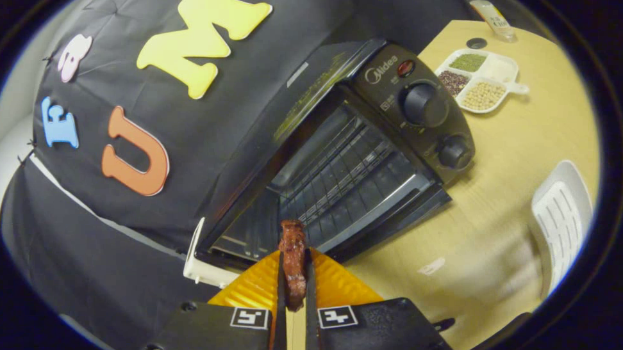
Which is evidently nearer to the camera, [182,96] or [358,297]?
[358,297]

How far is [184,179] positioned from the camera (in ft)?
1.88

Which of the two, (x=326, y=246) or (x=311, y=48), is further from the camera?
(x=311, y=48)

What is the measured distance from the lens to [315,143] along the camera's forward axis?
16.11 inches

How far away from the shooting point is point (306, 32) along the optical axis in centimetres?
40.2

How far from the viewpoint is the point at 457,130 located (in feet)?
0.52

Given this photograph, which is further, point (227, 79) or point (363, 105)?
point (227, 79)

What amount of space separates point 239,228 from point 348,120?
0.29 meters

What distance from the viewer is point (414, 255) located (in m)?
0.21

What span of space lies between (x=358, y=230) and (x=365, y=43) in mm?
236

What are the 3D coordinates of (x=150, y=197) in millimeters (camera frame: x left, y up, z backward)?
(585, -99, -580)

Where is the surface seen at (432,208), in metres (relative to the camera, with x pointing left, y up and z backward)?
(-0.140, -0.045, -0.206)

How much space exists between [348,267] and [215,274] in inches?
14.58

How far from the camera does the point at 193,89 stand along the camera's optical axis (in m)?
0.45

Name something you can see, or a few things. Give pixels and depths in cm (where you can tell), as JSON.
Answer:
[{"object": "wire rack", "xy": [341, 174]}, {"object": "black toaster oven", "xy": [367, 149], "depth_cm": 31.5}, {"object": "light wooden table", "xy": [495, 193]}, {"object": "white slatted rack", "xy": [563, 219]}, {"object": "white bracket", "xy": [200, 263]}]

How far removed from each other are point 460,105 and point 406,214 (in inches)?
8.24

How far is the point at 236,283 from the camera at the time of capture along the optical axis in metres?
0.09

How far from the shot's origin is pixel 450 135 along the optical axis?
0.527ft
